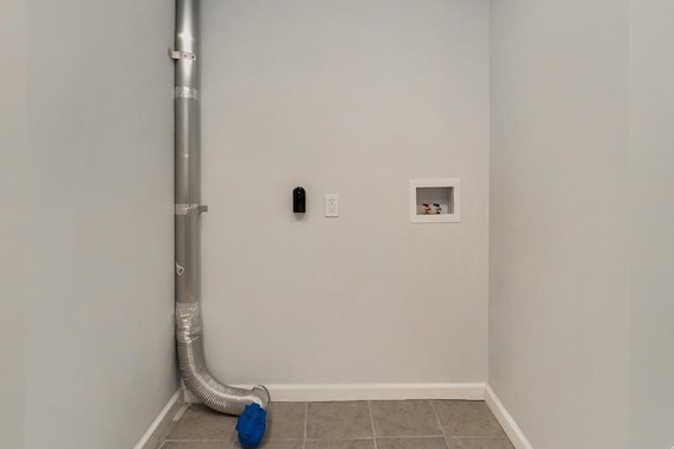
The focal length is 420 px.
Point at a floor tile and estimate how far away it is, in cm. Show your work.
Location: (404, 418)
Endpoints: (372, 415), (438, 422)
Size in pixels = sqrt((438 - 372)^2 + (422 - 415)^2) = 66 px
Physical size ≈ 29.7 cm
Depth = focal length * physical size / size in pixels = 420 * 29.7 / 66 = 189.0 cm
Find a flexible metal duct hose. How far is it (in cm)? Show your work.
Location: (201, 373)
Endpoints: (177, 304), (239, 413)
Size in pixels = sqrt((239 - 177)^2 + (413 - 304)^2) = 125 px
Physical size ≈ 57.1 cm
Depth = focal length * physical size / size in pixels = 420 * 57.1 / 125 = 191.9 cm
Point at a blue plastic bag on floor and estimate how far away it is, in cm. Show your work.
Location: (251, 425)
Endpoints: (247, 447), (254, 403)
Size in pixels = sqrt((254 - 247)^2 + (447 - 403)^2) = 45 px
Physical size ≈ 18.1 cm
Depth = focal length * physical size / size in pixels = 420 * 18.1 / 45 = 168.9 cm
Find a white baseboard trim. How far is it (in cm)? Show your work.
Location: (371, 392)
Endpoints: (186, 394), (485, 390)
Size in pixels = sqrt((485 - 186)^2 + (394 - 390)^2) = 299 px
Physical size ≈ 144.7 cm
Depth = focal length * physical size / size in pixels = 420 * 144.7 / 299 = 203.3 cm
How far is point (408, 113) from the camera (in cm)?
203.0
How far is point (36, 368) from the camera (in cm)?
117.3
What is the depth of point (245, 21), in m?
2.02
